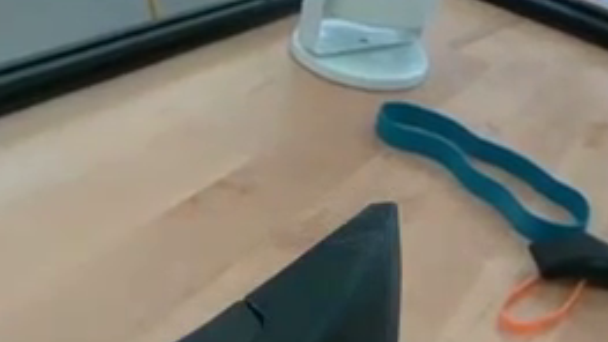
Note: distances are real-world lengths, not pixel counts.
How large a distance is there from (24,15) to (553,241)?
2306 millimetres

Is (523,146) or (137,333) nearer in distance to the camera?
(137,333)

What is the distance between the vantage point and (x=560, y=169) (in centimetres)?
47.9

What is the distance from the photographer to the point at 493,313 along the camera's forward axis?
35.5cm

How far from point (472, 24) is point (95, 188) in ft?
1.381

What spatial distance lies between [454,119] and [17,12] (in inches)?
85.73

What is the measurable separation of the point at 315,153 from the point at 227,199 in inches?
2.77

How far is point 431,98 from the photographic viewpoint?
540 mm

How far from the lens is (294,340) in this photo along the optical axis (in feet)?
0.227

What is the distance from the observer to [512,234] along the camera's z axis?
409 millimetres

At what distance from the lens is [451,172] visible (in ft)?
1.491

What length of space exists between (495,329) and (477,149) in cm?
15.3

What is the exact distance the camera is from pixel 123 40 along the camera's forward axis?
49.6cm

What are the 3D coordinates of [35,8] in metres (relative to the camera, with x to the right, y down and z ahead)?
(-0.802, -0.506, 2.463)

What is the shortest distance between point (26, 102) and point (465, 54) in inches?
13.46

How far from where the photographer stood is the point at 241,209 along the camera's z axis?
0.395 m

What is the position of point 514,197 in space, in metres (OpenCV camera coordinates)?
(0.120, 0.016, 0.418)

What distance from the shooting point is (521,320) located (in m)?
0.352

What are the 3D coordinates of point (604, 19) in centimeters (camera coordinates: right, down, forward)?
(31.3, -15.7, 73.3)

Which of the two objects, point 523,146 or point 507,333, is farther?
point 523,146
